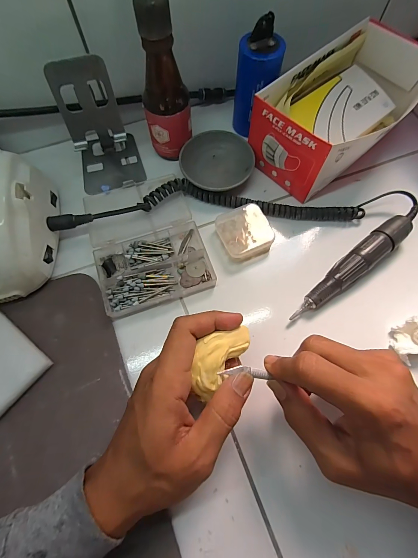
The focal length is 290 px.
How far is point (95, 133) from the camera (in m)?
0.279
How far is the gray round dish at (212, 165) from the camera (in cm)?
35.2
